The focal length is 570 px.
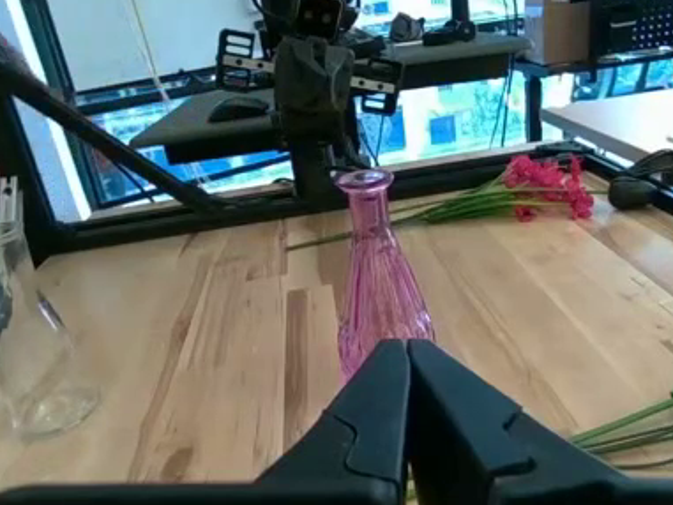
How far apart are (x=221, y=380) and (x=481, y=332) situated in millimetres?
203

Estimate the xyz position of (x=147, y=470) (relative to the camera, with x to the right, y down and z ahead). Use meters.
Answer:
(-0.117, 0.136, 0.357)

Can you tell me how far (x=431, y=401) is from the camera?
8.1 cm

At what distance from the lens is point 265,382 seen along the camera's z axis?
1.398 ft

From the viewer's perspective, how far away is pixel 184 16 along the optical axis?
2.75 m

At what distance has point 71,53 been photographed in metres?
2.86

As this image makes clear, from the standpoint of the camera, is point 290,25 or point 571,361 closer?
point 571,361

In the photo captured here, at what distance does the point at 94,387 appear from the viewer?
45.3 centimetres

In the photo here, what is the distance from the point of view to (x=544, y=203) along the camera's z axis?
655mm

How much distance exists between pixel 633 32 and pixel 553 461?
2.64 m

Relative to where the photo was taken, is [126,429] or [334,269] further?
[334,269]

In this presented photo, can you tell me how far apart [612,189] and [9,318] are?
1.975 ft

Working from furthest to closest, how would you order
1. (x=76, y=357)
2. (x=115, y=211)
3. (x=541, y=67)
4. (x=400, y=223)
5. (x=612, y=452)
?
1. (x=541, y=67)
2. (x=115, y=211)
3. (x=400, y=223)
4. (x=76, y=357)
5. (x=612, y=452)

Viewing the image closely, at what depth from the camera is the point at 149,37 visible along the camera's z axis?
2792 mm

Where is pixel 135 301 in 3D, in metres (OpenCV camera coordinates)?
(-0.209, 0.051, 0.602)

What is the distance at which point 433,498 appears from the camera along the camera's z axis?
82 millimetres

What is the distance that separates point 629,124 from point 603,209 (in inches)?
17.72

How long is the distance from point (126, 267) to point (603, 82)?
2420mm

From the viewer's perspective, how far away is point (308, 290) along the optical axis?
56.0cm

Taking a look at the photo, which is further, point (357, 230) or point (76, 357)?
point (76, 357)

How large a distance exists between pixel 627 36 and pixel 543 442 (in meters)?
2.63

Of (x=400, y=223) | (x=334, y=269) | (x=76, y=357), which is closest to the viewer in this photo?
(x=76, y=357)

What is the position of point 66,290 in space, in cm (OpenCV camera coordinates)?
(-30.6, 4.4, 65.8)
